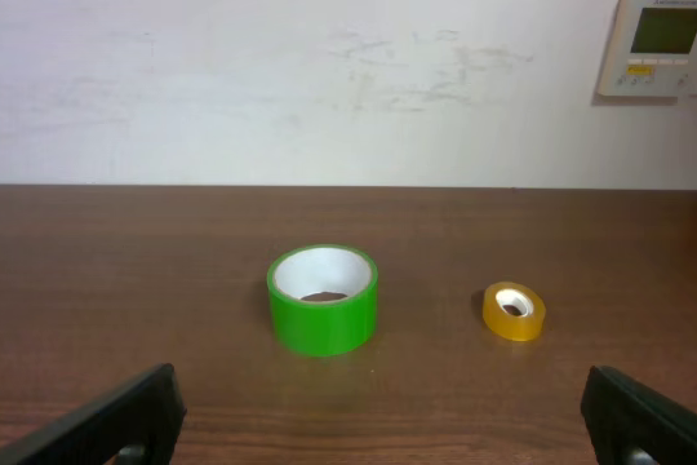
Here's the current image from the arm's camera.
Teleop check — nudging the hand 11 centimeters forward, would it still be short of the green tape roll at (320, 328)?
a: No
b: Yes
b: Yes
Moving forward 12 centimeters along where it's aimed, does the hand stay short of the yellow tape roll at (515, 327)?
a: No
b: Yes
b: Yes
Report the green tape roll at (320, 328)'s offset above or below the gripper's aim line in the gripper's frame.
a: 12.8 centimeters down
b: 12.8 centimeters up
a: 12.8 centimeters down
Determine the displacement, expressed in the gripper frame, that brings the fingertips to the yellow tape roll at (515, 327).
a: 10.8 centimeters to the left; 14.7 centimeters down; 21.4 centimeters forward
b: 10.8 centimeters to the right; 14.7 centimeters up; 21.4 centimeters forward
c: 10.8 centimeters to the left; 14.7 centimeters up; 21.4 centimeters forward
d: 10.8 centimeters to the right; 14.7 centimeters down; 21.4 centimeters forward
d: 10.8 centimeters to the right; 14.7 centimeters down; 21.4 centimeters forward
